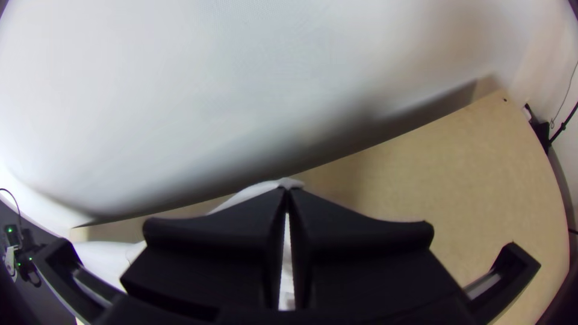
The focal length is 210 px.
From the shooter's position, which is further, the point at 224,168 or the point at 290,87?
the point at 224,168

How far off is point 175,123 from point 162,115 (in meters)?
0.016

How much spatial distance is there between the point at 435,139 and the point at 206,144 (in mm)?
257

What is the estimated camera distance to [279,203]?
0.246 ft

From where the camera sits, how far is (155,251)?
35 millimetres

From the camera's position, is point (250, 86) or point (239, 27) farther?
point (250, 86)

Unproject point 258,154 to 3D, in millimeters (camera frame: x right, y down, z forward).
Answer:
(-36, 21, 250)

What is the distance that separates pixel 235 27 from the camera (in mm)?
129

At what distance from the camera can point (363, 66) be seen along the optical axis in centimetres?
18.4

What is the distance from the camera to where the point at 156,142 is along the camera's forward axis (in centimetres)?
19.2

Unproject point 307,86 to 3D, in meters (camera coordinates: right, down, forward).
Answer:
(0.019, -0.047, 0.189)

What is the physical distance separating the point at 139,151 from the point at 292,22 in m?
0.210

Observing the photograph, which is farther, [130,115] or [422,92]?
[422,92]

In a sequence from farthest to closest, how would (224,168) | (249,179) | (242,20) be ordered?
(249,179)
(224,168)
(242,20)

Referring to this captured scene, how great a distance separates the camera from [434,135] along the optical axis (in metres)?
0.194

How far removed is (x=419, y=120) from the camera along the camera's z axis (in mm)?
271

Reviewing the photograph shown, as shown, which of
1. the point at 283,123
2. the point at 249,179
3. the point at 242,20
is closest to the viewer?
the point at 242,20

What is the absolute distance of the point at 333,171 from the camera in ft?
0.702

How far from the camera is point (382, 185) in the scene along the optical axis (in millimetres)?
189

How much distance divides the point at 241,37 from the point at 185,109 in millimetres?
85

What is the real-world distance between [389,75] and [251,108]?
15.2 cm

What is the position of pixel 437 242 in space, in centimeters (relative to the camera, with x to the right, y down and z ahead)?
(14.1, 10.0, 13.8)

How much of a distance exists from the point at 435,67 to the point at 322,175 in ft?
0.654
